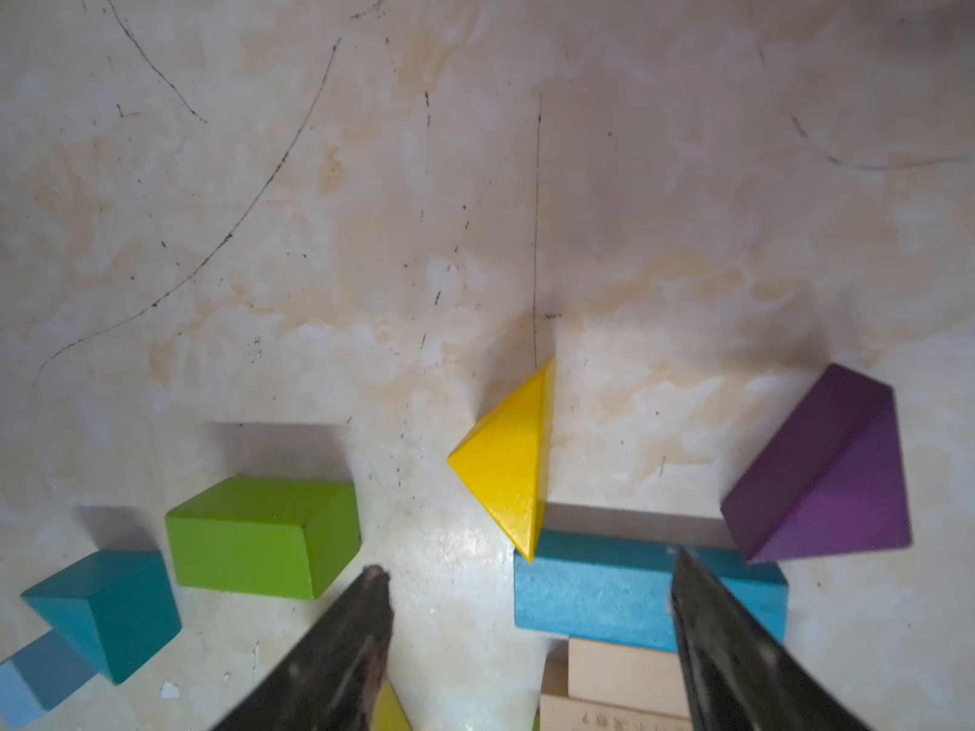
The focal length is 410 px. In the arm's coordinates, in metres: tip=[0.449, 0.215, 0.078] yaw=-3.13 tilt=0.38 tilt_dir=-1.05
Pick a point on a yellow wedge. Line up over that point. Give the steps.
Yellow wedge: at (507, 465)
Spot straight below the gripper: (566, 476)
Offset right in the picture: about -0.015 m
Offset up in the picture: about 0.014 m
Picture right, in the arm's axes = (cos(yaw), sin(yaw)) = (cos(-3.13), sin(-3.13)) = (-1.000, -0.012)
Picture up, in the arm's axes = (-sin(yaw), cos(yaw)) = (0.012, -1.000)
Move = offset right * picture right + offset up * picture up = -0.015 * (-1.000, -0.012) + 0.014 * (0.012, -1.000) = (0.015, -0.014) m
Goal = tip + move = (0.449, 0.215) + (0.015, -0.014) = (0.464, 0.201) m
Length of the move = sqrt(0.015^2 + (-0.014)^2) = 0.021 m
Lined up to begin with (within 0.02 m)? 0.021 >= 0.02, so no
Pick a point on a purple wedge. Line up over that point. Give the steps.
Purple wedge: at (827, 480)
Spot straight below the gripper: (566, 476)
Offset right in the picture: about 0.074 m
Offset up in the picture: about 0.017 m
Picture right, in the arm's axes = (cos(yaw), sin(yaw)) = (cos(-3.13), sin(-3.13)) = (-1.000, -0.012)
Picture up, in the arm's axes = (-sin(yaw), cos(yaw)) = (0.012, -1.000)
Move = offset right * picture right + offset up * picture up = 0.074 * (-1.000, -0.012) + 0.017 * (0.012, -1.000) = (-0.074, -0.018) m
Goal = tip + move = (0.449, 0.215) + (-0.074, -0.018) = (0.375, 0.197) m
Length of the move = sqrt((-0.074)^2 + (-0.018)^2) = 0.076 m
Lined up to begin with (within 0.02 m)? 0.076 >= 0.02, so no
